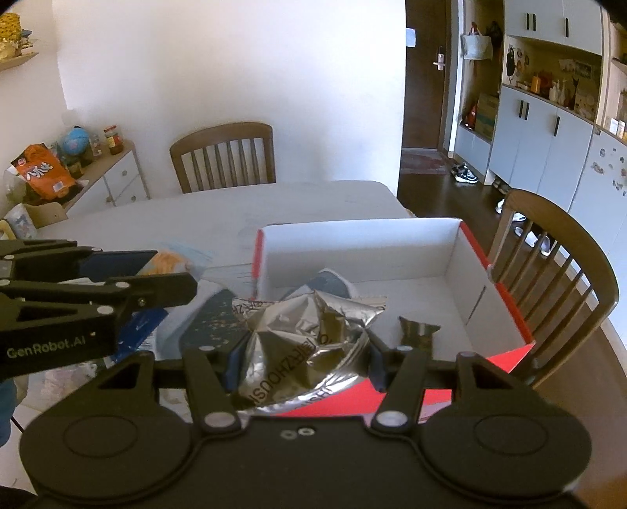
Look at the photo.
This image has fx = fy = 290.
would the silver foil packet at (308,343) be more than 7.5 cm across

No.

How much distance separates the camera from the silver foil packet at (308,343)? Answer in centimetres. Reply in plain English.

The range from the camera to the silver foil packet at (308,343) is 11.3 cm.

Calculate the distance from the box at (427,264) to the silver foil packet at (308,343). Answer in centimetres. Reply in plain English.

Taking depth into account, the box at (427,264) and the silver foil packet at (308,343) are 35.0 cm apart.

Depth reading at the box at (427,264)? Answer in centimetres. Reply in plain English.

The distance from the camera to the box at (427,264) is 41.1 cm.

